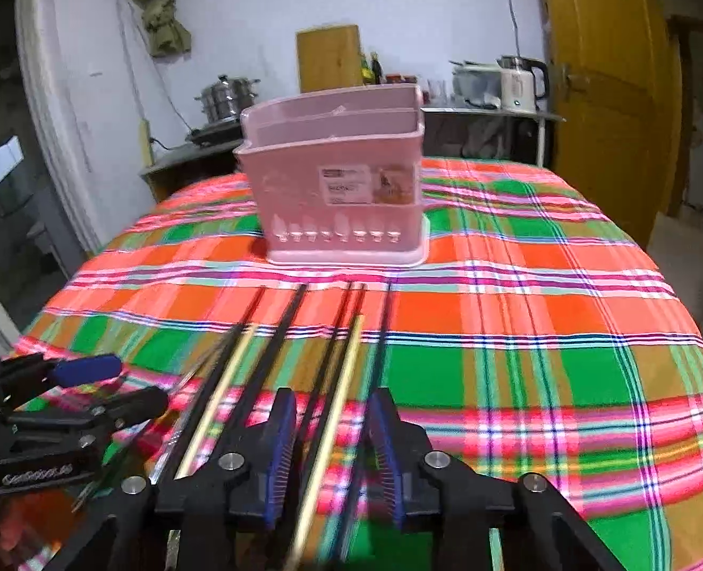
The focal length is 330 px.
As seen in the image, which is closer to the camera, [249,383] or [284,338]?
[249,383]

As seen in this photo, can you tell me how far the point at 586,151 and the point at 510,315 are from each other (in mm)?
1500

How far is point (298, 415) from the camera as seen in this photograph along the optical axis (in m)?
0.165

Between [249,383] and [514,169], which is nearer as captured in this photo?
[249,383]

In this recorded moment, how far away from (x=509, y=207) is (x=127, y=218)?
58.15 inches

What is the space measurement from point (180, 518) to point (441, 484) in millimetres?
64

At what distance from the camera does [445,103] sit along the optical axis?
128.1cm

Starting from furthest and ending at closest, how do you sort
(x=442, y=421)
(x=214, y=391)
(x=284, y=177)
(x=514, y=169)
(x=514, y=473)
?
1. (x=514, y=169)
2. (x=284, y=177)
3. (x=214, y=391)
4. (x=442, y=421)
5. (x=514, y=473)

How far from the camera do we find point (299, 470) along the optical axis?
137 mm

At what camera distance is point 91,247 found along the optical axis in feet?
3.693

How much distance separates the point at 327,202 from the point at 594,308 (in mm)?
221

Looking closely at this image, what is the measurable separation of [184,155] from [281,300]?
1349 mm

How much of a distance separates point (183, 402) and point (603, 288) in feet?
1.052

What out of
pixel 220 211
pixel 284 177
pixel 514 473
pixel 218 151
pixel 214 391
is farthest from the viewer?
pixel 218 151

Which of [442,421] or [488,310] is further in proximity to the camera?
[488,310]

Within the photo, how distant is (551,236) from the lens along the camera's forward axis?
0.279 metres

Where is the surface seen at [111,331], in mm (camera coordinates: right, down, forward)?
(-225, 38, 244)

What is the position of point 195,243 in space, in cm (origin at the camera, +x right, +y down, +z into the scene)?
(-18.1, -5.3, 35.2)

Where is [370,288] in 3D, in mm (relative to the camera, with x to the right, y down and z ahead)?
(14, 2, 247)

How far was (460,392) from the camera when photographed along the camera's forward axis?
164 mm

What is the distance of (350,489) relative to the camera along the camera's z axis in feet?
0.423

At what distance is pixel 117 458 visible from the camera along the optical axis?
0.470 feet

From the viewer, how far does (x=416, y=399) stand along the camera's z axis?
0.542ft
